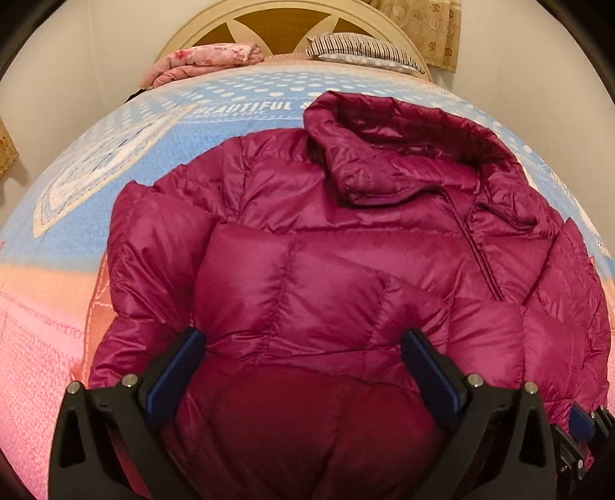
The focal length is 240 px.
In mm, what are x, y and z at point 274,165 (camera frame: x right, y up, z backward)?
(-18, 64, -147)

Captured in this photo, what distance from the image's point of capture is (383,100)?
174mm

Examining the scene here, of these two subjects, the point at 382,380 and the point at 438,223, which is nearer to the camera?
the point at 382,380

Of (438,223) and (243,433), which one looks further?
(438,223)

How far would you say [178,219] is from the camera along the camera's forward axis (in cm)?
10.1

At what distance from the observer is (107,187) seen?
19.5 cm

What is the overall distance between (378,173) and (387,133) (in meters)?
0.098

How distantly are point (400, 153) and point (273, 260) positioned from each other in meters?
0.183

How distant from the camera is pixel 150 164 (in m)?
0.214

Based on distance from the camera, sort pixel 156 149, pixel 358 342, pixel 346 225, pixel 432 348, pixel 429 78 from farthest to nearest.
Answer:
pixel 429 78 → pixel 156 149 → pixel 346 225 → pixel 358 342 → pixel 432 348

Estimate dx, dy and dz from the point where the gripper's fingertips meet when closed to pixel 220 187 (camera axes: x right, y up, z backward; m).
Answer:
(-0.053, 0.083, -0.013)

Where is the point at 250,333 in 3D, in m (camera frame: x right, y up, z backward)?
(-0.022, -0.031, -0.097)

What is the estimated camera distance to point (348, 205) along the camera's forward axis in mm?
135

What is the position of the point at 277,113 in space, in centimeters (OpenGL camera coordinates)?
(-3.5, 21.2, -29.1)

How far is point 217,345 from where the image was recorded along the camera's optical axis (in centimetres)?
9.9

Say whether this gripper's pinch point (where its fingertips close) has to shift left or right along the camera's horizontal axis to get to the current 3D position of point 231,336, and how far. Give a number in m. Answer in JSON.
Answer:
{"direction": "left", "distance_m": 0.030}

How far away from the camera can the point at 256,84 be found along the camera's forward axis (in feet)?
1.433

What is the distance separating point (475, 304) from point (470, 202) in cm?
9.7

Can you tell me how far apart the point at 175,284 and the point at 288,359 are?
2.43 inches

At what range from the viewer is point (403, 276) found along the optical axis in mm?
116

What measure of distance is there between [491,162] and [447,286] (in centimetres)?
18.6

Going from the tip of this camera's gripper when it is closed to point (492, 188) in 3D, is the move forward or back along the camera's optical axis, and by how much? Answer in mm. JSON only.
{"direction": "forward", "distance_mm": 28}

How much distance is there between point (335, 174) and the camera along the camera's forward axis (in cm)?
13.2

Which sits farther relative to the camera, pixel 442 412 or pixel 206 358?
pixel 206 358

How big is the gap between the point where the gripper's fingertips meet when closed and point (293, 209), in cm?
6.4

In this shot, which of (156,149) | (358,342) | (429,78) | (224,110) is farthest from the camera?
(429,78)
